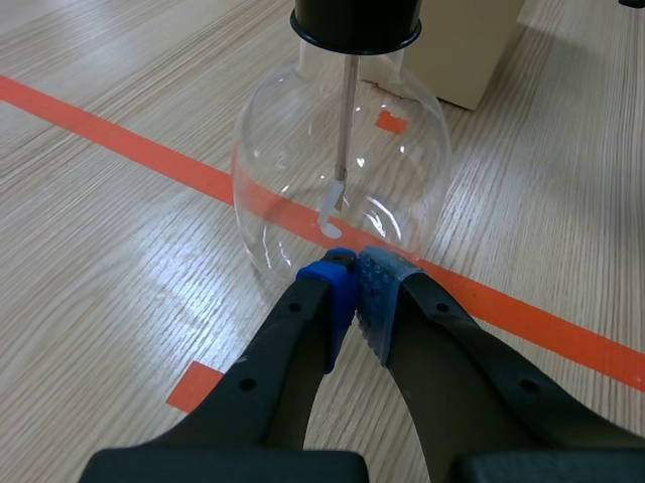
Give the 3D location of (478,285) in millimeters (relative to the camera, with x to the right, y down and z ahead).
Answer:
(79, 19, 204)

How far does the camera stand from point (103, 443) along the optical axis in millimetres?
151

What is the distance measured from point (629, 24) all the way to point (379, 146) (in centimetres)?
42.7

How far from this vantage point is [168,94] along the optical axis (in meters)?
0.280

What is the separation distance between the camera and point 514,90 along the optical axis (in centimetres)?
31.4

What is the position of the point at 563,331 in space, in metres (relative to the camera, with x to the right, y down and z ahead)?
(0.116, 0.040, 0.191)

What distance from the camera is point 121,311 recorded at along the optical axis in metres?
0.183

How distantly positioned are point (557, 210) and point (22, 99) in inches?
14.10

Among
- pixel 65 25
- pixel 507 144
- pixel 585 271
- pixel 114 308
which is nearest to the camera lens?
pixel 114 308

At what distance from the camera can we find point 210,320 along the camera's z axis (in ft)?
0.602

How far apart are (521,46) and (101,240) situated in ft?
1.237

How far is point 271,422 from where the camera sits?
0.060 m

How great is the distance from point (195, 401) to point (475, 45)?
0.266m

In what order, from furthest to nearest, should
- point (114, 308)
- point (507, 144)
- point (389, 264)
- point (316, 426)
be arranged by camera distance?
1. point (507, 144)
2. point (114, 308)
3. point (316, 426)
4. point (389, 264)

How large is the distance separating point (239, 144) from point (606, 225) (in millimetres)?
218

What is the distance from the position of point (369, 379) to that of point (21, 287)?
0.555ft

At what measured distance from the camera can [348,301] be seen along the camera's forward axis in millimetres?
114

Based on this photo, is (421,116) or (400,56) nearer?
(400,56)

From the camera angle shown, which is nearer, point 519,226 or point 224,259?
point 224,259

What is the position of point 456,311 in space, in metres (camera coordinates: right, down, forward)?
(0.029, 0.014, 0.088)

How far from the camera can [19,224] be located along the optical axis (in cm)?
20.7

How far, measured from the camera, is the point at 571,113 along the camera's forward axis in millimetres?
300

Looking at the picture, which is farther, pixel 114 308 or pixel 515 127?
pixel 515 127
